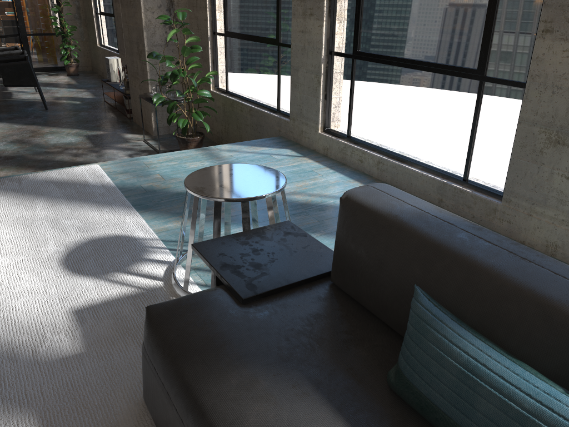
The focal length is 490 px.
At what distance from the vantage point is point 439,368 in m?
1.00

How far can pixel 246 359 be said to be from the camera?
1.24 meters

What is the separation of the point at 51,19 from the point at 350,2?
966 centimetres

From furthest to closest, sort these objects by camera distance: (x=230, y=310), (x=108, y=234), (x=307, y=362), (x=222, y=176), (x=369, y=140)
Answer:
(x=369, y=140) > (x=108, y=234) > (x=222, y=176) > (x=230, y=310) > (x=307, y=362)

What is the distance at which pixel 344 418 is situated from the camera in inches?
41.9

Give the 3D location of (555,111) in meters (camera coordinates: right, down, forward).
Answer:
(1.32, -0.50, 2.40)

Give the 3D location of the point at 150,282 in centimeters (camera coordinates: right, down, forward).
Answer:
(-62, 32, 228)

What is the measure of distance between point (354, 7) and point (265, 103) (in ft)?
5.27

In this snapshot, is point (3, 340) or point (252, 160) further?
point (252, 160)

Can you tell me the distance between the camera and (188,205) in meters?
2.28

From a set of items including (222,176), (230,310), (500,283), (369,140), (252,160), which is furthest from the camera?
(252,160)

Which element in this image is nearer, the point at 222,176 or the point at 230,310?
the point at 230,310

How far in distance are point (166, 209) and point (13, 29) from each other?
9833mm

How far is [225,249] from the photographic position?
1761 mm

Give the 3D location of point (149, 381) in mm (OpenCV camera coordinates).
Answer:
(-408, 507, 1485)

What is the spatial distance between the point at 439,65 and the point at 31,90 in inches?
330

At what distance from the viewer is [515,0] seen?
253 centimetres

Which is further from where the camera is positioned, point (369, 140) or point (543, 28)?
point (369, 140)

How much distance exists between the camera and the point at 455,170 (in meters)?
3.08

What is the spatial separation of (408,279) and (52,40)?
1199 cm

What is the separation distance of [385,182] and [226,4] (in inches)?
116

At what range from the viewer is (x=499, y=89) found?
2.71m

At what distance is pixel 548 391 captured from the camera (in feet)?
2.88
